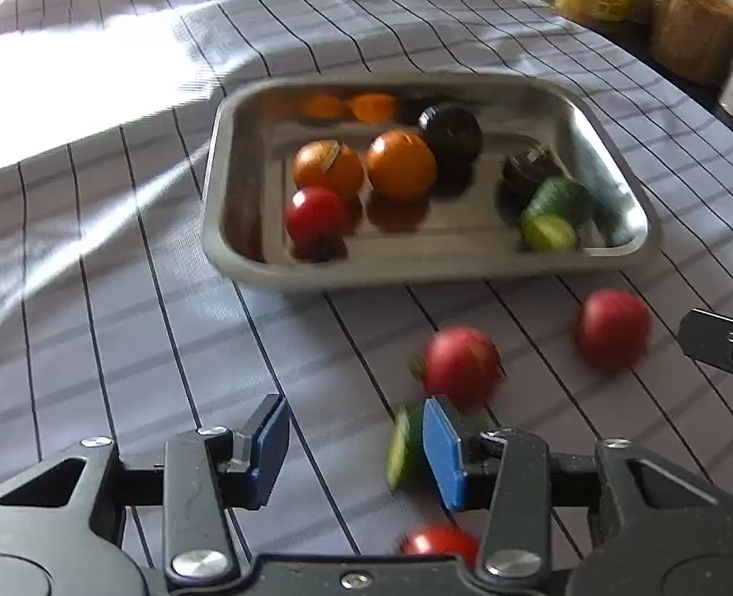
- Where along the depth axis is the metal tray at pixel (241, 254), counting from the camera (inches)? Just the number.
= 10.2
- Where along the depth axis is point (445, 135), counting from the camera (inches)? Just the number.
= 12.4
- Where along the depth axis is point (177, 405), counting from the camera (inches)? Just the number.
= 9.0
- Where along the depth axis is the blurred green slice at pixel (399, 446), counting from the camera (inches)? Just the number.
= 8.1
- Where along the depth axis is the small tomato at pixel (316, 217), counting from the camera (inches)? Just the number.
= 10.6
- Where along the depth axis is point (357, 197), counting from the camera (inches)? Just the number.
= 12.4
